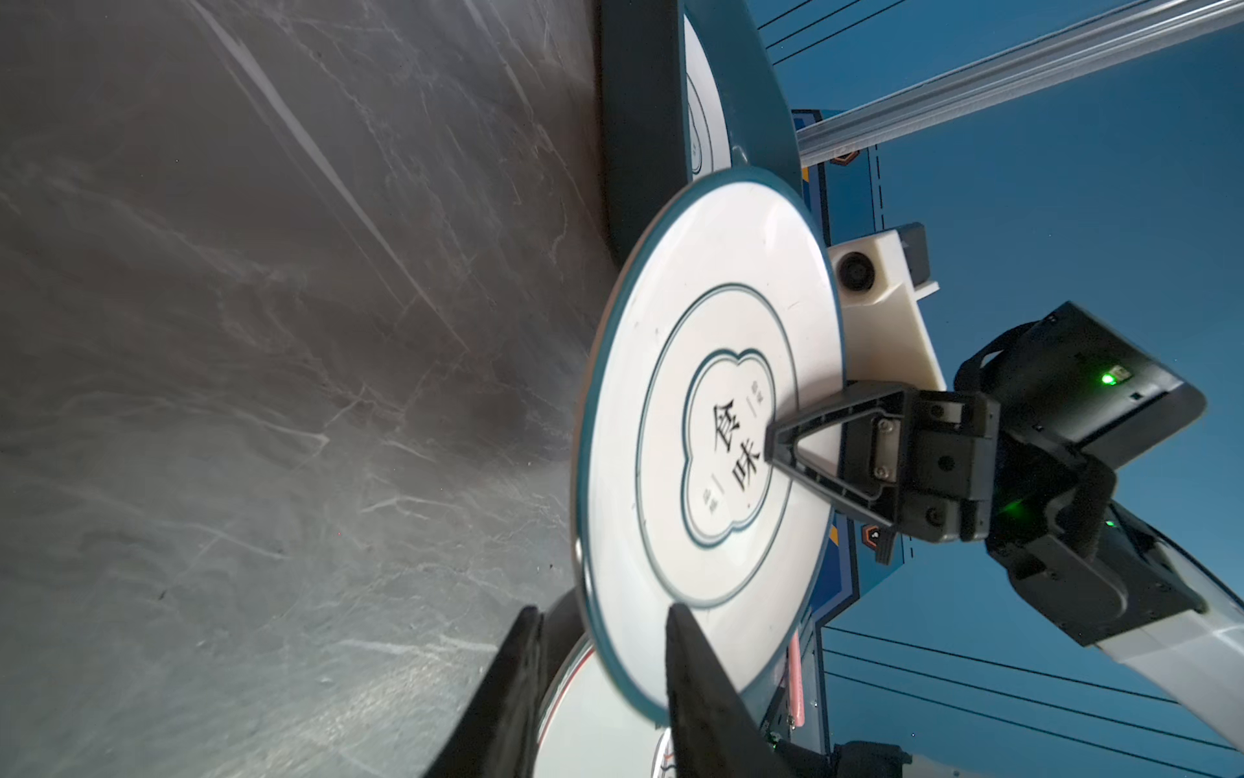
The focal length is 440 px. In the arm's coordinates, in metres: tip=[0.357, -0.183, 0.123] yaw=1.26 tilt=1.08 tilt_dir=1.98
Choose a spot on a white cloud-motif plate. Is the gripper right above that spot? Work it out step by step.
White cloud-motif plate: at (719, 336)
Spot straight below the gripper: (351, 564)
Offset right in the picture ≈ 0.068 m
Offset up in the picture ≈ 0.075 m
Picture right, in the arm's axes = (cos(yaw), sin(yaw)) = (cos(1.26), sin(1.26)) = (0.306, 0.952)
Picture up, in the arm's axes = (-sin(yaw), cos(yaw)) = (-0.952, 0.306)
Move = offset right × picture right + offset up × picture up = 0.068 × (0.306, 0.952) + 0.075 × (-0.952, 0.306) = (-0.051, 0.088) m
Goal = tip + move = (0.357, -0.183) + (-0.051, 0.088) = (0.306, -0.095) m
Length of the move = √((-0.051)² + 0.088²) = 0.102 m
Lined up (within 0.02 m)? 0.102 ≥ 0.02, so no
